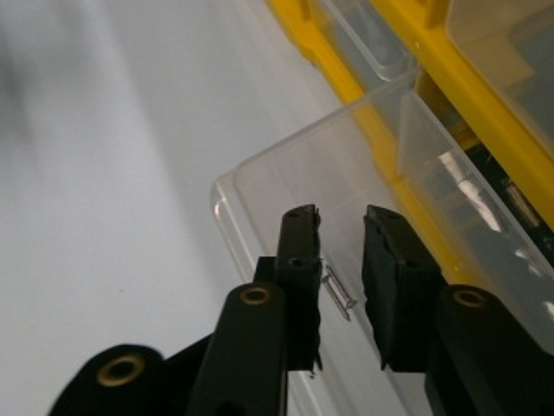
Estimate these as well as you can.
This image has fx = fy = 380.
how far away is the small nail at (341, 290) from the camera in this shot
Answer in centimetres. about 20.6 cm
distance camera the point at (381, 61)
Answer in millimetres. about 136 mm
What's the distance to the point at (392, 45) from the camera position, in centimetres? about 13.1 cm
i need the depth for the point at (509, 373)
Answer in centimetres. about 5.0 cm
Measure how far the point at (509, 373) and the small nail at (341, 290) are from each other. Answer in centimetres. about 15.7 cm
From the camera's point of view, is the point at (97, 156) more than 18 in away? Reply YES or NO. NO
